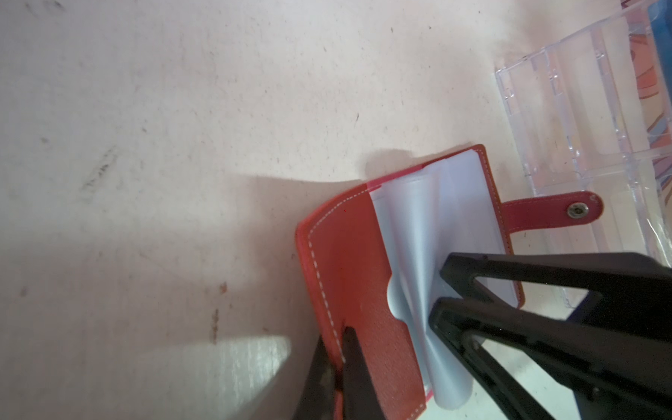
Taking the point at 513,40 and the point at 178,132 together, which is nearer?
the point at 178,132

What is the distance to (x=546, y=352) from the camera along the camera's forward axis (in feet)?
0.30

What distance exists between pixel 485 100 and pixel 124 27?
19.7 centimetres

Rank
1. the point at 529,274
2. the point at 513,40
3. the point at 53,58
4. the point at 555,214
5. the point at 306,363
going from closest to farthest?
the point at 53,58 < the point at 306,363 < the point at 529,274 < the point at 555,214 < the point at 513,40

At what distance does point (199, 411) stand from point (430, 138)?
0.15m

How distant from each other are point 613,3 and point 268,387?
29.62 inches

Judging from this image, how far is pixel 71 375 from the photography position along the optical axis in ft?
0.21

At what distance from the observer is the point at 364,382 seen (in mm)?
70

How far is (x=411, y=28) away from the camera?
13.9cm

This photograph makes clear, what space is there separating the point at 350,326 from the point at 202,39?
10.9cm

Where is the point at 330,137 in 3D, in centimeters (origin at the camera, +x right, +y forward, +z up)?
(-0.2, 10.6, 2.9)

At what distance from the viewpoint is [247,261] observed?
0.288 ft

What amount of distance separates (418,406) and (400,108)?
134mm

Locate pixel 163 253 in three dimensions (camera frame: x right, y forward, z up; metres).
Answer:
(-0.051, 0.076, -0.012)

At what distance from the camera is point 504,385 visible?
100mm

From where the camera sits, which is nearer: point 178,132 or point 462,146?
point 178,132

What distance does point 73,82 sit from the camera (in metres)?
0.07

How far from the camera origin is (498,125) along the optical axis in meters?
0.18

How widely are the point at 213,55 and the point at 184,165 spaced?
0.04 meters

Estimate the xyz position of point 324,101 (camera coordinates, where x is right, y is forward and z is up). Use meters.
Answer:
(-0.005, 0.105, 0.043)

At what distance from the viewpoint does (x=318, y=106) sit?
104 millimetres

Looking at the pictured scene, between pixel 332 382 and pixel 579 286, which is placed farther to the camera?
pixel 579 286

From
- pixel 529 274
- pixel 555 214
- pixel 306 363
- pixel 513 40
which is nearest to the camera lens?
pixel 306 363
